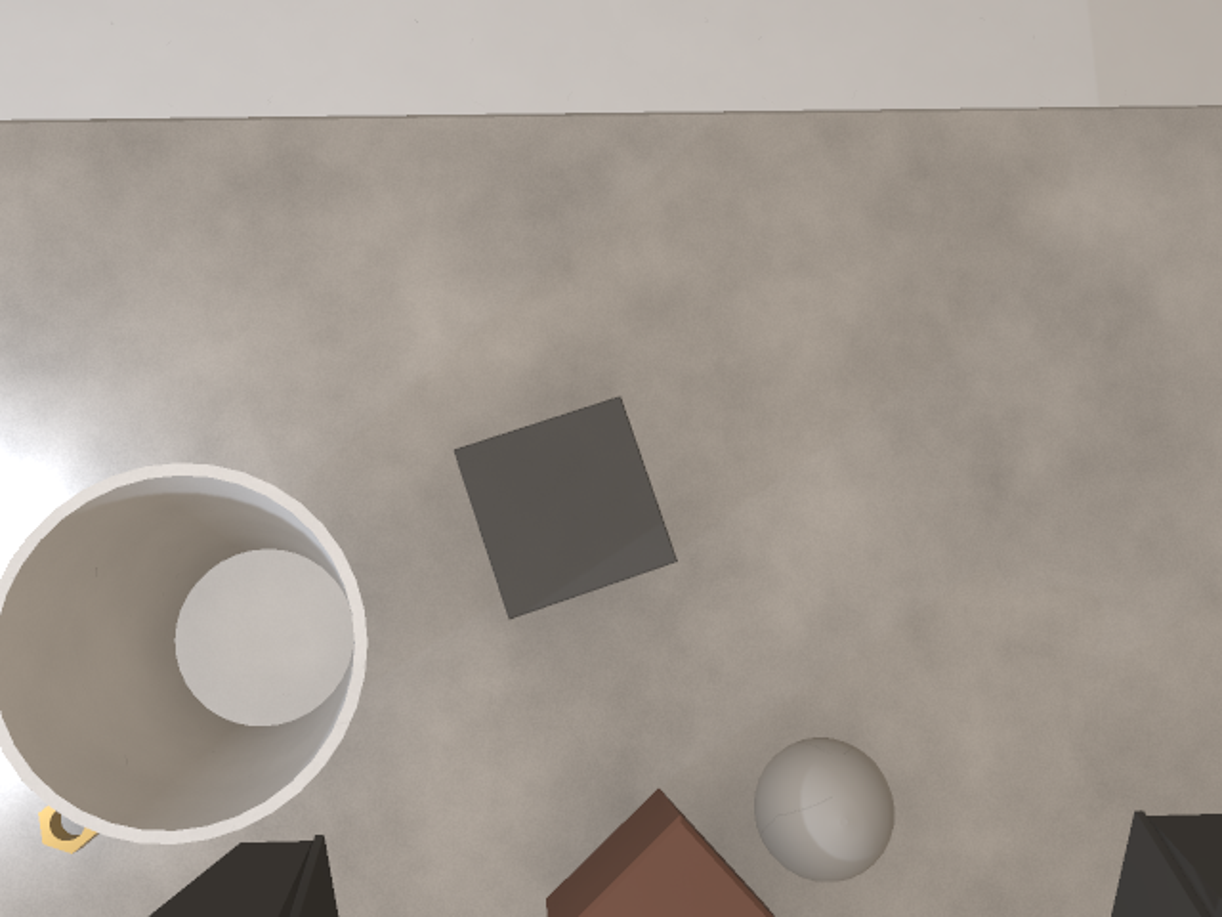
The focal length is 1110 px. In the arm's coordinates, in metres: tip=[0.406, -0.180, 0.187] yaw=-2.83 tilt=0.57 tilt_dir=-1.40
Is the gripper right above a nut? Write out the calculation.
Nut: pixel (60, 835)
Spot straight below the gripper: (574, 683)
Error right in the image ≈ -0.159 m
Error up in the image ≈ -0.040 m
Image right, in the arm's axes = (cos(yaw), sin(yaw)) = (cos(-2.83), sin(-2.83)) = (-0.952, -0.307)
Image up, in the arm's axes = (-sin(yaw), cos(yaw)) = (0.307, -0.952)
Move = error right × image right + error up × image up = -0.159 × (-0.952, -0.307) + (-0.040) × (0.307, -0.952) = (0.139, 0.087) m
Target = tip + move = (0.406, -0.180) + (0.139, 0.087) = (0.545, -0.093) m
Length of the move = √(0.139² + 0.087²) = 0.164 m
Lined up (within 0.02 m)? 0.164 ≥ 0.02, so no
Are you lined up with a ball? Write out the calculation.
Ball: pixel (823, 809)
Spot straight below the gripper: (574, 683)
Error right in the image ≈ 0.070 m
Error up in the image ≈ -0.035 m
Image right, in the arm's axes = (cos(yaw), sin(yaw)) = (cos(-2.83), sin(-2.83)) = (-0.952, -0.307)
Image up, in the arm's axes = (-sin(yaw), cos(yaw)) = (0.307, -0.952)
Move = error right × image right + error up × image up = 0.070 × (-0.952, -0.307) + (-0.035) × (0.307, -0.952) = (-0.077, 0.012) m
Target = tip + move = (0.406, -0.180) + (-0.077, 0.012) = (0.329, -0.168) m
Length of the move = √((-0.077)² + 0.012²) = 0.078 m
Lined up (within 0.02 m)? 0.078 ≥ 0.02, so no
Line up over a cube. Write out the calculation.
Cube: pixel (564, 507)
Spot straight below the gripper: (574, 683)
Error right in the image ≈ -0.005 m
Error up in the image ≈ 0.054 m
Image right, in the arm's axes = (cos(yaw), sin(yaw)) = (cos(-2.83), sin(-2.83)) = (-0.952, -0.307)
Image up, in the arm's axes = (-sin(yaw), cos(yaw)) = (0.307, -0.952)
Move = error right × image right + error up × image up = -0.005 × (-0.952, -0.307) + 0.054 × (0.307, -0.952) = (0.021, -0.050) m
Target = tip + move = (0.406, -0.180) + (0.021, -0.050) = (0.427, -0.230) m
Length of the move = √(0.021² + (-0.050)²) = 0.054 m
Lined up before moving (within 0.02 m)? 0.054 ≥ 0.02, so no
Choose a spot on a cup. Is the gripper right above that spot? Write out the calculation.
Cup: pixel (176, 654)
Spot straight below the gripper: (574, 683)
Error right in the image ≈ -0.126 m
Error up in the image ≈ 0.013 m
Image right, in the arm's axes = (cos(yaw), sin(yaw)) = (cos(-2.83), sin(-2.83)) = (-0.952, -0.307)
Image up, in the arm's axes = (-sin(yaw), cos(yaw)) = (0.307, -0.952)
Move = error right × image right + error up × image up = -0.126 × (-0.952, -0.307) + 0.013 × (0.307, -0.952) = (0.124, 0.026) m
Target = tip + move = (0.406, -0.180) + (0.124, 0.026) = (0.530, -0.154) m
Length of the move = √(0.124² + 0.026²) = 0.127 m
Lined up (within 0.02 m)? 0.127 ≥ 0.02, so no
